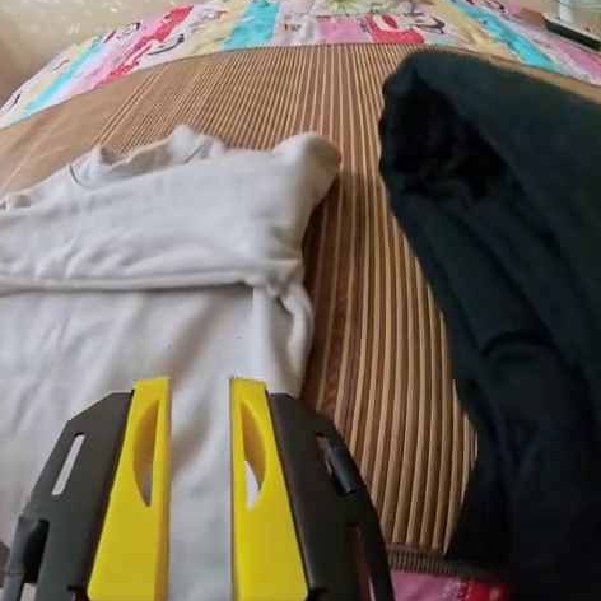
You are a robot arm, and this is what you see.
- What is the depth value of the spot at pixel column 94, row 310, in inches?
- 12.3 inches
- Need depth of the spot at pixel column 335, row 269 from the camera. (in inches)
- 13.3 inches
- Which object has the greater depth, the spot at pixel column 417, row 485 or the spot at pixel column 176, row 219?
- The spot at pixel column 176, row 219
